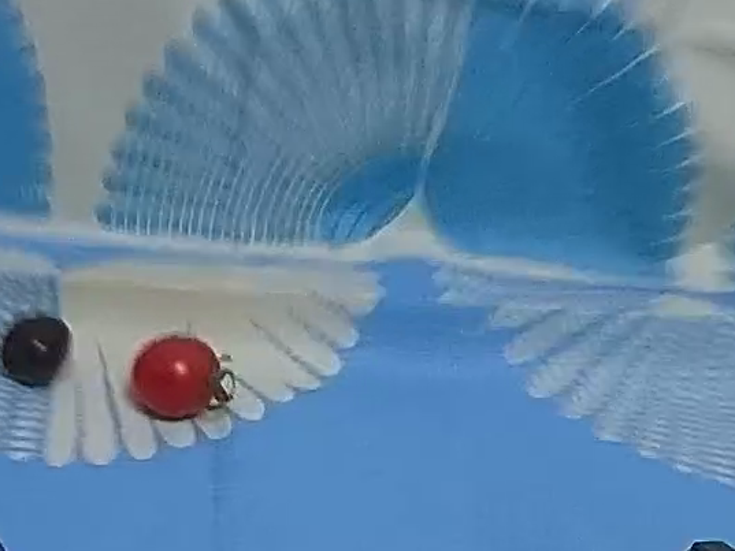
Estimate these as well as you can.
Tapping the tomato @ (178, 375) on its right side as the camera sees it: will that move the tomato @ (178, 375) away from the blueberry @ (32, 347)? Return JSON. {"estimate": "no"}
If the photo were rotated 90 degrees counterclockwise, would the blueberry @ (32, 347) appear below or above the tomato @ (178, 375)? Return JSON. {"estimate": "below"}
